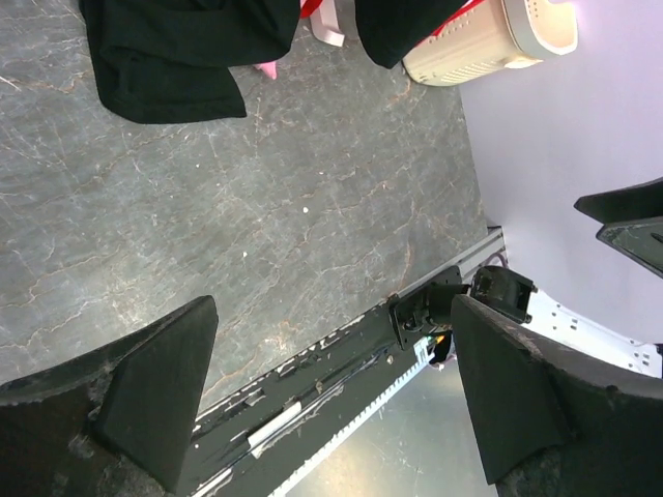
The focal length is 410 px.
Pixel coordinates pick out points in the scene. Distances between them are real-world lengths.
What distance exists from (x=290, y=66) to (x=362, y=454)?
481 millimetres

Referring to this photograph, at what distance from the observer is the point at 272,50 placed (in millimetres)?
391

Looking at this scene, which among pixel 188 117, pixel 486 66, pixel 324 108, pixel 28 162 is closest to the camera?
pixel 28 162

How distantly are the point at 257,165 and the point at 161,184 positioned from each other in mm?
108

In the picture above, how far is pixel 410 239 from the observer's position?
62.2cm

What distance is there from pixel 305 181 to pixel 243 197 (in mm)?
88

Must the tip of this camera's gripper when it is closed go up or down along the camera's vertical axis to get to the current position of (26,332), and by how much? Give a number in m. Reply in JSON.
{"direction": "down", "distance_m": 0.040}

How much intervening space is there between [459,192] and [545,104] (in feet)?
0.732

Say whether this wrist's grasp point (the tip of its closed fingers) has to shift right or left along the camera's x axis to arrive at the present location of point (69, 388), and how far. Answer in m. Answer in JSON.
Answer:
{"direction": "left", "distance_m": 0.043}

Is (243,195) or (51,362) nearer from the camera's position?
(51,362)

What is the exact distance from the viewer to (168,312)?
35.1cm

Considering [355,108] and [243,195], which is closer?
[243,195]

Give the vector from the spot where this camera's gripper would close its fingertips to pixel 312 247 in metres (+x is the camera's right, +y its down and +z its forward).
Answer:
(-0.028, -0.019, 0.327)

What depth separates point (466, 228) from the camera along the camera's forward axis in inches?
29.73

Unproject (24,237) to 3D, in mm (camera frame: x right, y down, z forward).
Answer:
(-221, -7, 282)

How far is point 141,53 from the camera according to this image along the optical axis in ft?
1.078

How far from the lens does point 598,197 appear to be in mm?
399

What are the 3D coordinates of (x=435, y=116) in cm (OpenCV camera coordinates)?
(17.1, -22.9, 70.4)

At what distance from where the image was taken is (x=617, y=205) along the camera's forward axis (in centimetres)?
39.3

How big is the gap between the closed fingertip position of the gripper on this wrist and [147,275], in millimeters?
248

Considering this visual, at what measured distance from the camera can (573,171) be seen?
0.737 meters

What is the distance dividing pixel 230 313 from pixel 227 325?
12 millimetres

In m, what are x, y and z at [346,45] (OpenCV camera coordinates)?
(0.012, -0.276, 0.547)

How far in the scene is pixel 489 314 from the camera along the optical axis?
11.5 centimetres

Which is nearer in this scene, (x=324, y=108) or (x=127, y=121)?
(x=127, y=121)

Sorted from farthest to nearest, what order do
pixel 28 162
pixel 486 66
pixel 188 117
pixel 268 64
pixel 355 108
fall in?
pixel 486 66 > pixel 355 108 > pixel 268 64 > pixel 188 117 > pixel 28 162

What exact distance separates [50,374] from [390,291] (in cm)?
51.5
